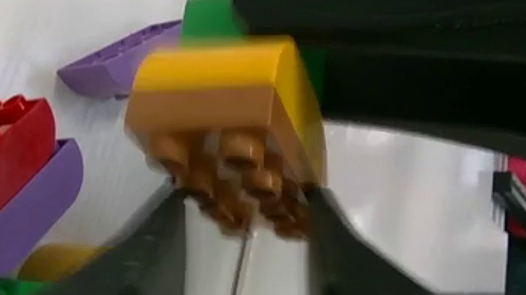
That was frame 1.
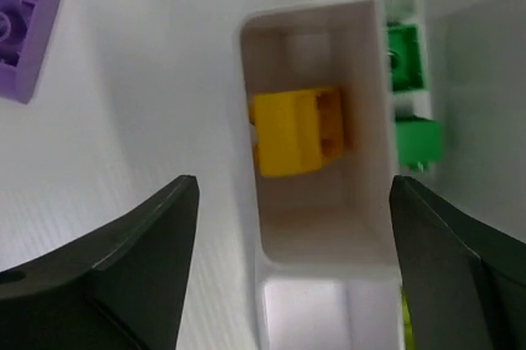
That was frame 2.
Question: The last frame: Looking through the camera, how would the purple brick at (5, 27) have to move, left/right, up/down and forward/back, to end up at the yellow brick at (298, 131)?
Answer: right by 129 millimeters, down by 45 millimeters, back by 21 millimeters

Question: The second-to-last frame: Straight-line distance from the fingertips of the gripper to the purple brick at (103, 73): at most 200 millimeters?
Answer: yes

